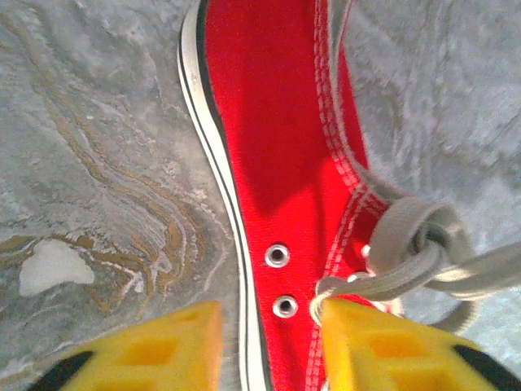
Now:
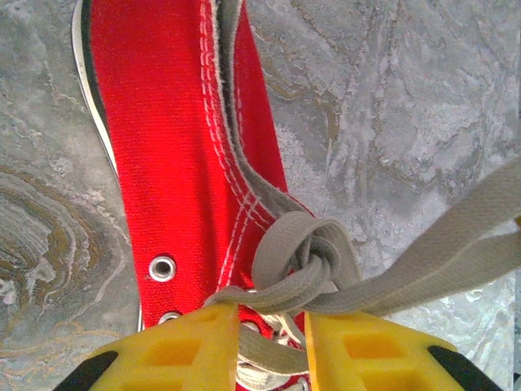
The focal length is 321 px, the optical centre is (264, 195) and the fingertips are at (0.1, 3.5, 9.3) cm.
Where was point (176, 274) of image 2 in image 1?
[289, 261]
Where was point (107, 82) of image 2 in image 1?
[224, 90]
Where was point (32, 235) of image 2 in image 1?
[153, 232]
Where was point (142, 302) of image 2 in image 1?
[258, 287]
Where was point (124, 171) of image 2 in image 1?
[240, 169]
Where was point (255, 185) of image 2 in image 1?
[364, 175]
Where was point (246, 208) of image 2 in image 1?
[357, 196]
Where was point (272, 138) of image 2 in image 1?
[357, 132]
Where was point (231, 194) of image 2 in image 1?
[342, 184]
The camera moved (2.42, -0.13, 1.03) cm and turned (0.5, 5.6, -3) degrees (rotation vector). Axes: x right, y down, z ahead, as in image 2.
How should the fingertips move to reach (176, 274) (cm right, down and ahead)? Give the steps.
Same point in image 1: (289, 261)
Lens distortion: small
With the camera's turn undone = (289, 261) rotated by (-0.5, -5.6, 3) degrees = (254, 264)
Parallax in x = 254 - 176 = 78 px
Pixels from centre = 254 - 264 = -10 px
Depth = (focal length * move right - pixels from centre * move ahead) / parallax = (321 * 2.42 - (-10) * 1.03) / 78 = (776.82 - (-10.3)) / 78 = 787.12 / 78 = 10.1 cm
Right of the camera = (x - centre x) * depth / focal length = (176 - 264) * 10.1 / 321 = -2.8 cm
Down from the camera = (y - centre y) * depth / focal length = (274 - 195) * 10.1 / 321 = 2.5 cm
Offset = (right, down, depth) - fingertips = (-2.8, 2.5, 10.1) - (0.1, 3.5, 9.3) = (-2.9, -1.0, 0.8) cm
Between the fingers? maybe
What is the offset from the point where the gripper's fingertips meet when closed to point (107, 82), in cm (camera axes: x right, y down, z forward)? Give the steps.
Same point in image 1: (224, 90)
Lens distortion: small
With the camera's turn undone = (224, 90) rotated by (-0.5, -5.6, 3) degrees = (197, 89)
Parallax in x = 197 - 107 = 90 px
Pixels from centre = 197 - 264 = -67 px
Depth = (focal length * move right - pixels from centre * move ahead) / parallax = (321 * 2.42 - (-67) * 1.03) / 90 = (776.82 - (-69.01)) / 90 = 845.83 / 90 = 9.4 cm
Right of the camera = (x - centre x) * depth / focal length = (107 - 264) * 9.4 / 321 = -4.6 cm
Down from the camera = (y - centre y) * depth / focal length = (82 - 195) * 9.4 / 321 = -3.3 cm
Offset = (right, down, depth) - fingertips = (-4.6, -3.3, 9.4) - (0.1, 3.5, 9.3) = (-4.7, -6.8, 0.1) cm
Between the fingers? no
